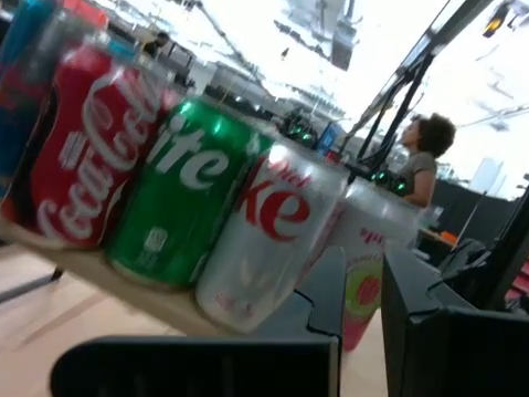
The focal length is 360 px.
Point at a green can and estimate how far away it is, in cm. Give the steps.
Location: (205, 149)
Edges: (136, 279), (229, 111)
Apparent size = √((229 − 136)² + (279 − 111)²) = 192 px
True size ≈ 11.7 cm
Depth = focal length × true size / apparent size = 360 × 11.7 / 192 = 21.9 cm
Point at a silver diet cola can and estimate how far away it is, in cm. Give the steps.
Location: (292, 192)
Edges: (222, 323), (312, 153)
Apparent size = √((312 − 222)² + (323 − 153)²) = 192 px
True size ≈ 11.7 cm
Depth = focal length × true size / apparent size = 360 × 11.7 / 192 = 21.9 cm
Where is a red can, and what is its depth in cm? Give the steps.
Location: (93, 137)
Edges: (48, 245), (121, 64)
Apparent size = √((121 − 48)² + (245 − 64)²) = 195 px
True size ≈ 11.6 cm
Depth = focal length × true size / apparent size = 360 × 11.6 / 195 = 21.4 cm
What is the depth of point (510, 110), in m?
4.410
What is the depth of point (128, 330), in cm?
40.7
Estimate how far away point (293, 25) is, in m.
4.883
